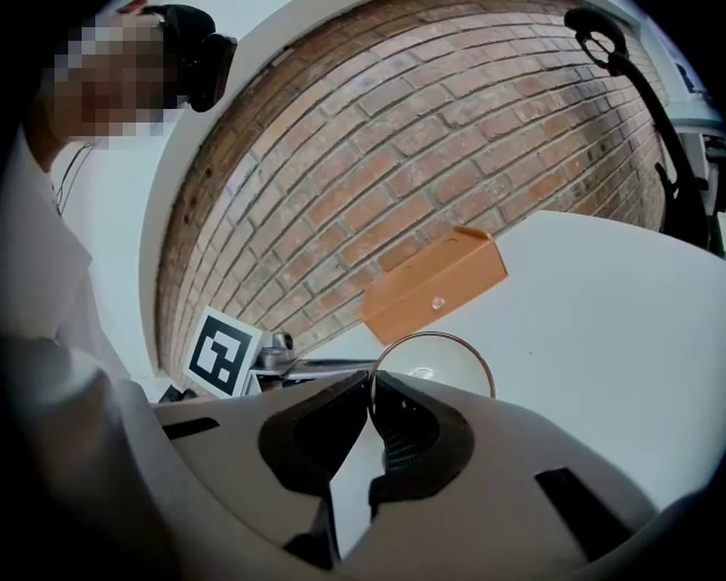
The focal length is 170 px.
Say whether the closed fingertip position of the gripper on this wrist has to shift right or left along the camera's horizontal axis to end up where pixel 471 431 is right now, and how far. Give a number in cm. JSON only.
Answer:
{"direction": "right", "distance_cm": 4.2}

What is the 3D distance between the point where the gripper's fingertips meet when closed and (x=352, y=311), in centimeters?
34.7

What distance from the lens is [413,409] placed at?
0.224ft

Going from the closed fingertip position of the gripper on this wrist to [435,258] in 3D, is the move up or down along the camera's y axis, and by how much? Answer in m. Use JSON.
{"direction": "up", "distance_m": 0.109}

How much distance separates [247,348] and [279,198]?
1.222ft

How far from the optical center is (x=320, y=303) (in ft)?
1.49

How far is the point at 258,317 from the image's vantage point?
0.50 m

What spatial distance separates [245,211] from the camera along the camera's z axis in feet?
1.21

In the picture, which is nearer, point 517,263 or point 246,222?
point 517,263

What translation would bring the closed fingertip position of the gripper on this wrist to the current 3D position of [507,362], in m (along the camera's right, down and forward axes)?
(0.149, 0.023, 0.034)

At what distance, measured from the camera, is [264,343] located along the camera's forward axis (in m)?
0.14

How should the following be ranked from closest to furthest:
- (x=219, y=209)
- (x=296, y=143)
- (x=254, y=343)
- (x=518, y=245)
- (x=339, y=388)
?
(x=339, y=388), (x=254, y=343), (x=518, y=245), (x=296, y=143), (x=219, y=209)

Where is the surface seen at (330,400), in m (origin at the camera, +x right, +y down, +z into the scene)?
(-0.018, 0.050, 0.069)

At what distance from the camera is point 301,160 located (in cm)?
31.2

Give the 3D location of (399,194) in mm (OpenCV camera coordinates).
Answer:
(63, -195, 326)

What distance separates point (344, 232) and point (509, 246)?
1.139 feet

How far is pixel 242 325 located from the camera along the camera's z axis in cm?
11.5

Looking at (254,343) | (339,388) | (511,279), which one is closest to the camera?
(339,388)

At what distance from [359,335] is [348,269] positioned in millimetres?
162

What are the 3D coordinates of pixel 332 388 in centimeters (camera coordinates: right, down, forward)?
(-1.9, 5.1, 8.1)

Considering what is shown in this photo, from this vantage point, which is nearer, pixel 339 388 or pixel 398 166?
pixel 339 388

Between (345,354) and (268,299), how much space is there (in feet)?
0.95

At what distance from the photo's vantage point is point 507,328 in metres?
0.17

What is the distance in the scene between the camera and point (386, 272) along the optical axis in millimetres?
397

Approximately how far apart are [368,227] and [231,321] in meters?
0.31

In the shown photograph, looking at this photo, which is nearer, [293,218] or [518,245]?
[518,245]

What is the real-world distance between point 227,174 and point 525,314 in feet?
2.23
